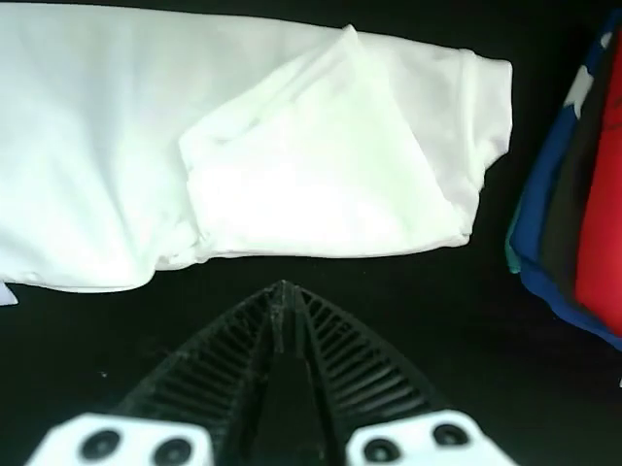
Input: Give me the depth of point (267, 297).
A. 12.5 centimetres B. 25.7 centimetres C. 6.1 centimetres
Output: A
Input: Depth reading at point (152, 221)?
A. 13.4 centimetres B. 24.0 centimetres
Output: B
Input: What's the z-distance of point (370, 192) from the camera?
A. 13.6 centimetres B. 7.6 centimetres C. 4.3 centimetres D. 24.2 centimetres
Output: D
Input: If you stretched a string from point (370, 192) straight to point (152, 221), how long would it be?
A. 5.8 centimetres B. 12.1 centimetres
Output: B
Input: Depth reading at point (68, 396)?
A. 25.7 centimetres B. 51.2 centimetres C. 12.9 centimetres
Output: A
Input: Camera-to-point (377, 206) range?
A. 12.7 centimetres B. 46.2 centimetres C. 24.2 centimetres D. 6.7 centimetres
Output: C
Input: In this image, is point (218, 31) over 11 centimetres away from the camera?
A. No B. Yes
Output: B
